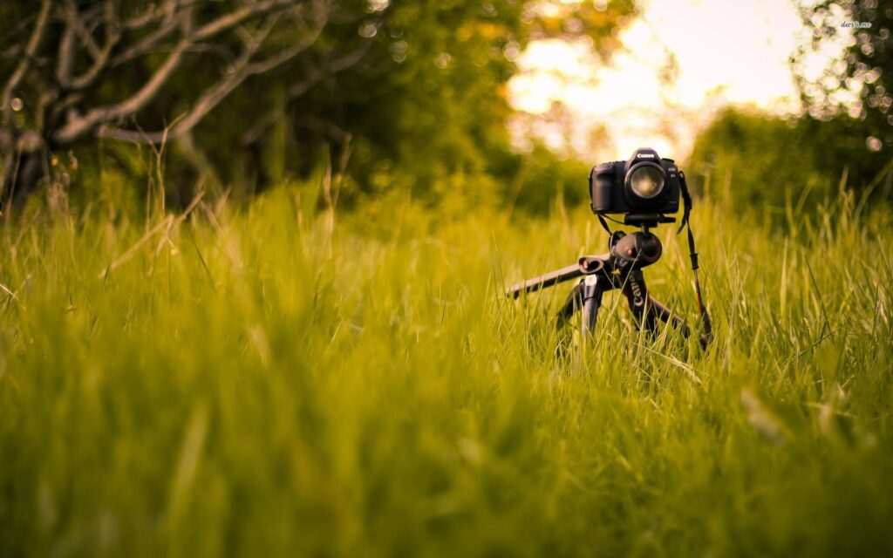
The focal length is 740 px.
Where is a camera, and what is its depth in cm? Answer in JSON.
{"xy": [636, 186], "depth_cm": 128.1}
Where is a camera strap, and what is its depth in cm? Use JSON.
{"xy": [694, 260], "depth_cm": 127.0}
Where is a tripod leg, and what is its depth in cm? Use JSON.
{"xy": [640, 301], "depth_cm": 131.0}
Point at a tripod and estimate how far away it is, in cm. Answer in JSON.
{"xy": [610, 279], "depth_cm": 132.9}
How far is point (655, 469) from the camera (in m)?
0.959
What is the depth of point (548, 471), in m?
0.904
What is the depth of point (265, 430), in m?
0.763
